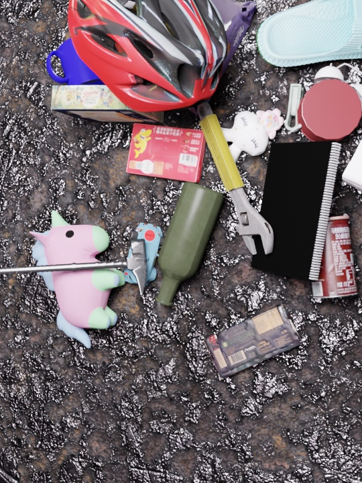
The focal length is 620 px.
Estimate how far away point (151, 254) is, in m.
1.05
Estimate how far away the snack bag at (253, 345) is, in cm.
101.4
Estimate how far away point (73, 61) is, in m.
1.04
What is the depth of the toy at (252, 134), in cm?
101.2
